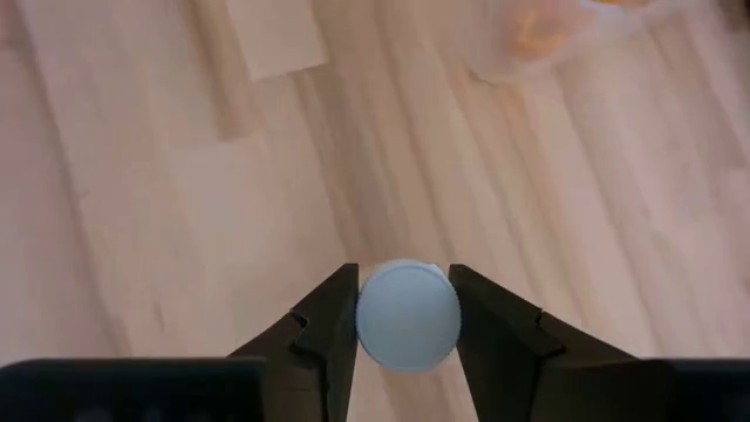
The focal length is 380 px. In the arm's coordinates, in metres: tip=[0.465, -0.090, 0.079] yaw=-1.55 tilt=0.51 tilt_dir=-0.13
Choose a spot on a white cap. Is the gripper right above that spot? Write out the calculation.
White cap: pixel (407, 305)
Spot straight below the gripper: (408, 278)
Gap right in the image ≈ -0.003 m
Gap up in the image ≈ -0.006 m
Image right, in the arm's axes = (cos(yaw), sin(yaw)) = (cos(-1.55), sin(-1.55)) = (0.021, -1.000)
Image up, in the arm's axes = (-sin(yaw), cos(yaw)) = (1.000, 0.021)
Move = gap right × image right + gap up × image up = -0.003 × (0.021, -1.000) + (-0.006) × (1.000, 0.021) = (-0.006, 0.003) m
Goal = tip + move = (0.465, -0.090) + (-0.006, 0.003) = (0.459, -0.087) m
Length of the move = √((-0.006)² + 0.003²) = 0.007 m
Lined up (within 0.02 m)? 0.007 < 0.02, so yes
